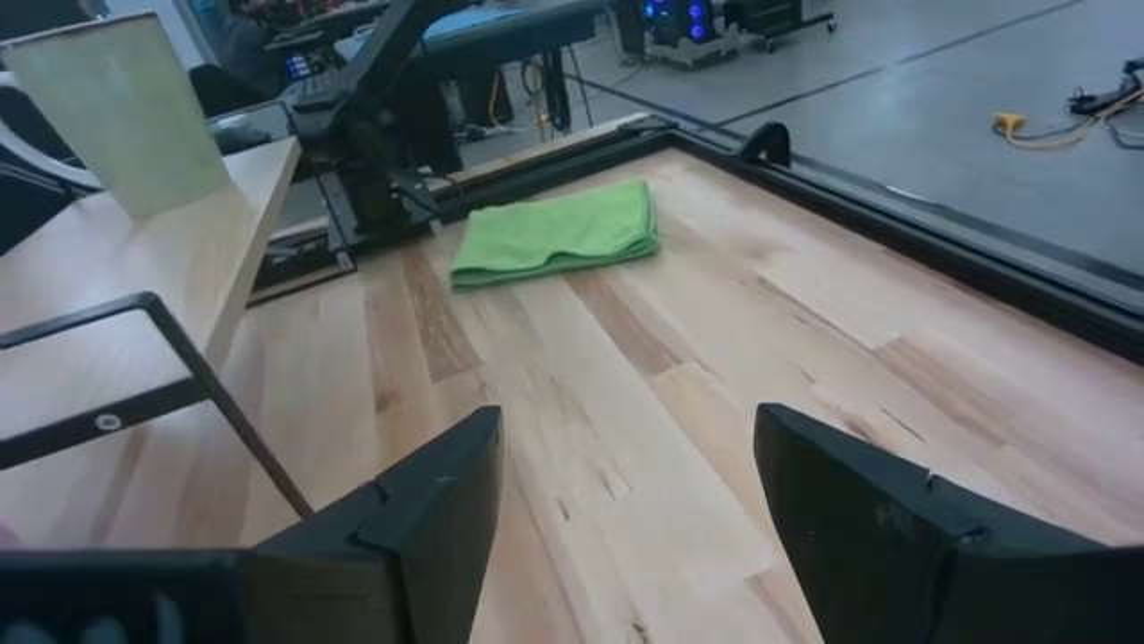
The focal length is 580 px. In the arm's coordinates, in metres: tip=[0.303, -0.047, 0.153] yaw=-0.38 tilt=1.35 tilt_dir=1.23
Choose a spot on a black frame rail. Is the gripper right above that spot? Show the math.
Black frame rail: at (129, 412)
Spot straight below the gripper: below the image
Error right in the image: about -0.182 m
Error up in the image: about 0.077 m
Image right, in the arm's axes = (cos(yaw), sin(yaw)) = (cos(-0.38), sin(-0.38)) = (0.929, -0.371)
Image up, in the arm's axes = (-sin(yaw), cos(yaw)) = (0.371, 0.929)
Move = error right * image right + error up * image up = -0.182 * (0.929, -0.371) + 0.077 * (0.371, 0.929) = (-0.141, 0.139) m
Target = tip + move = (0.303, -0.047) + (-0.141, 0.139) = (0.162, 0.092) m
Distance to move = sqrt((-0.141)^2 + 0.139^2) = 0.198 m
Lined up (within 0.02 m)? 0.198 >= 0.02, so no
